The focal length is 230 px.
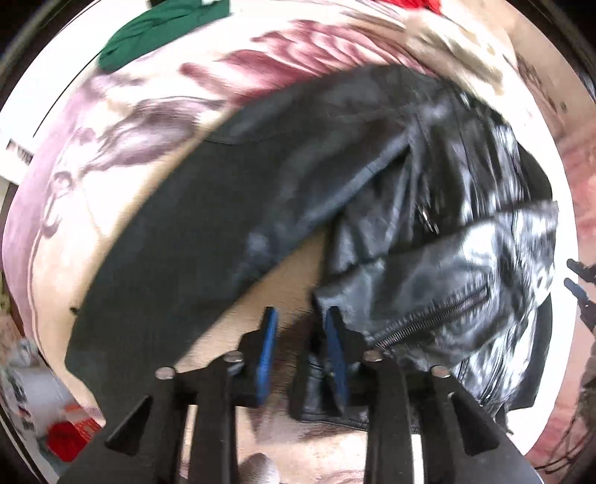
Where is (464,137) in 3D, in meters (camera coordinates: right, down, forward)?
(0.244, -0.170, 0.244)

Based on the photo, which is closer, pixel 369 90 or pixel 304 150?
pixel 304 150

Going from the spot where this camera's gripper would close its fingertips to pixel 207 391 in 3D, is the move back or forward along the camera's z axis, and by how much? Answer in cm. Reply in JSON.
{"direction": "back", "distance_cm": 7.2}

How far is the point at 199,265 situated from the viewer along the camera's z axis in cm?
17.0

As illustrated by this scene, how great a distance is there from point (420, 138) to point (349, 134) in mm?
100

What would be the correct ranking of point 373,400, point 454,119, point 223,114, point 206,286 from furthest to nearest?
point 454,119 → point 223,114 → point 206,286 → point 373,400

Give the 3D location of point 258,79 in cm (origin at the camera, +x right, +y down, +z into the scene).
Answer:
(-5.2, -21.2, 22.0)

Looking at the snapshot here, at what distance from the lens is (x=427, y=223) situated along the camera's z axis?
195 mm

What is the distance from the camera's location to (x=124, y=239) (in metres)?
0.165

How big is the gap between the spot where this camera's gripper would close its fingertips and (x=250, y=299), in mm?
61

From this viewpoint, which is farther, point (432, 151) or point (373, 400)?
point (432, 151)

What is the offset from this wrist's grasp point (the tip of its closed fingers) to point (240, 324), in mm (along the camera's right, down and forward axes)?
(-48, 23, 41)

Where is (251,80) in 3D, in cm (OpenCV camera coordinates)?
(-6.1, -20.9, 21.8)

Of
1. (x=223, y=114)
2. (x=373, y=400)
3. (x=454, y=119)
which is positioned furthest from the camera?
(x=454, y=119)

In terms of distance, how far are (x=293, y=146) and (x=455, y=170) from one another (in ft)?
0.603

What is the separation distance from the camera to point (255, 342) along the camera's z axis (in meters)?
0.088

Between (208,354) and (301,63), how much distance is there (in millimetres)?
353

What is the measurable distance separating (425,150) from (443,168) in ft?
0.099

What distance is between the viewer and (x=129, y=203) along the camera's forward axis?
0.176 metres

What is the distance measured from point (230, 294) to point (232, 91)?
227 mm

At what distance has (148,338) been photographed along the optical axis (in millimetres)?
145

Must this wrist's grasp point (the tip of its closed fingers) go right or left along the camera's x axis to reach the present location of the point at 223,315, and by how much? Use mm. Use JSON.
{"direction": "left", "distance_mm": 61}

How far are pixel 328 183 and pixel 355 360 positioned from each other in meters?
0.145

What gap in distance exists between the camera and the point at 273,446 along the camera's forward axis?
0.153m

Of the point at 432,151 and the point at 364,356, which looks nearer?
the point at 364,356

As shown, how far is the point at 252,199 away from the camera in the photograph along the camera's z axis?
182 millimetres

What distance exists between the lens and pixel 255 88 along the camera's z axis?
21.7cm
